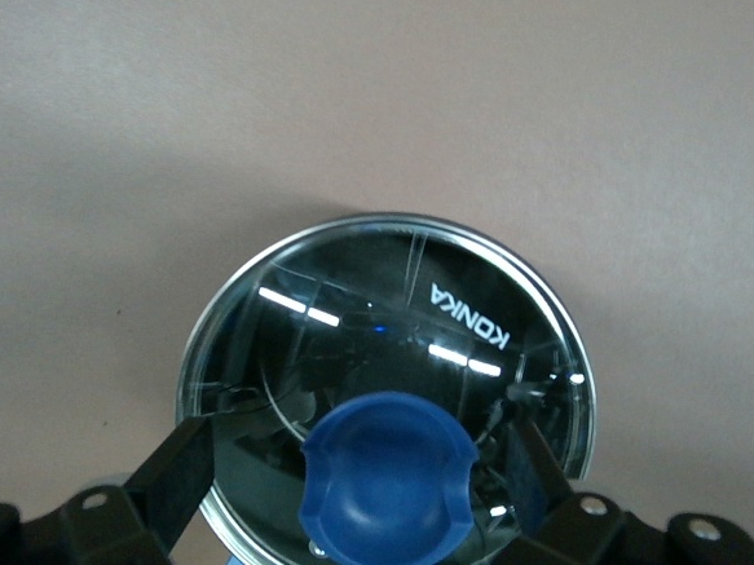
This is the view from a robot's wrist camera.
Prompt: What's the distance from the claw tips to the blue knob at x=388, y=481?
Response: 0.013 m

